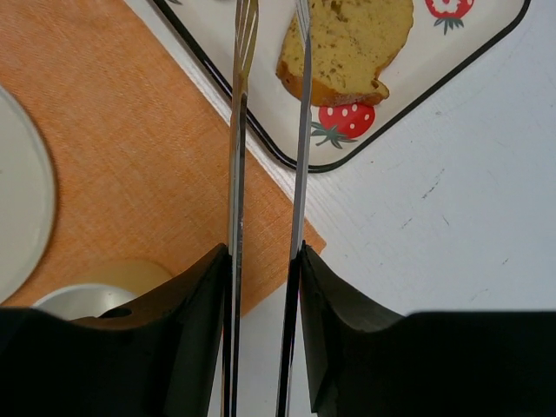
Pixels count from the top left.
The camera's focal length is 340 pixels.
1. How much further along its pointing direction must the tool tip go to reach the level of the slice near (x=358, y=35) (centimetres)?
18.6 cm
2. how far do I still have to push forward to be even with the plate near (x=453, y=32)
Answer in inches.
8.7 in
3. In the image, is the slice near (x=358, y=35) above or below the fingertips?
Above
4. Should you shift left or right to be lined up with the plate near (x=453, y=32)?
Right
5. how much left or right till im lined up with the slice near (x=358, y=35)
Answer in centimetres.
6.6 cm right
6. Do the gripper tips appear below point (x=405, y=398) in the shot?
No
